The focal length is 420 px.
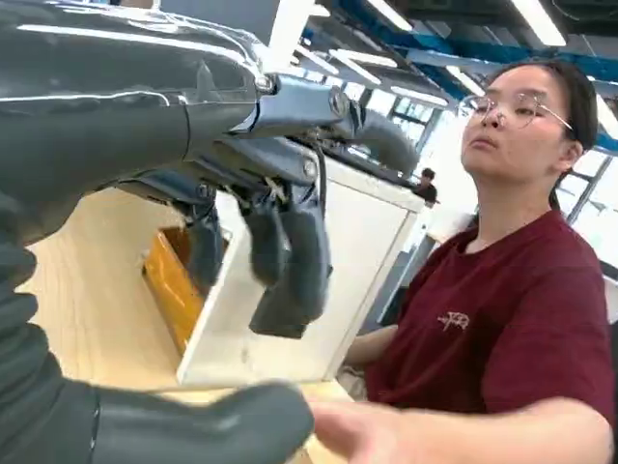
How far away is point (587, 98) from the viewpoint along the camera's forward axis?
22.27 inches

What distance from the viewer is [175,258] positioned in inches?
19.36

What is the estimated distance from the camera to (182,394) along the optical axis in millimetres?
402

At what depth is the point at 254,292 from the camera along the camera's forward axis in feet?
1.29
